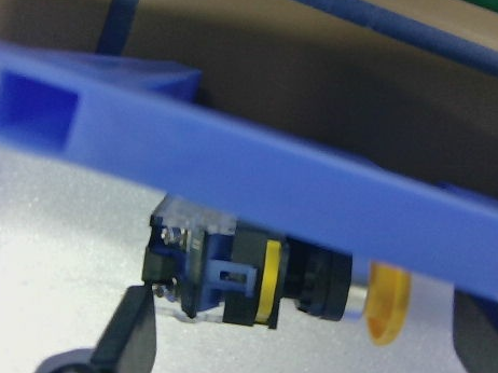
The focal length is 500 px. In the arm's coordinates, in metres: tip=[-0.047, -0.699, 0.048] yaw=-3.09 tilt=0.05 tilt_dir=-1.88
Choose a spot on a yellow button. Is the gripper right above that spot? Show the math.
Yellow button: at (259, 272)
Spot straight below the gripper: (300, 296)
Error right in the image ≈ -0.013 m
Error up in the image ≈ 0.014 m
Image right, in the arm's axes = (cos(yaw), sin(yaw)) = (cos(-3.09), sin(-3.09)) = (-0.999, -0.052)
Image up, in the arm's axes = (-sin(yaw), cos(yaw)) = (0.052, -0.999)
Move = error right × image right + error up × image up = -0.013 × (-0.999, -0.052) + 0.014 × (0.052, -0.999) = (0.014, -0.013) m
New position = tip + move = (-0.047, -0.699) + (0.014, -0.013) = (-0.033, -0.712) m
Length of the move = √(0.014² + (-0.013)²) = 0.019 m
Lined up (within 0.02 m)? 0.019 < 0.02, so yes
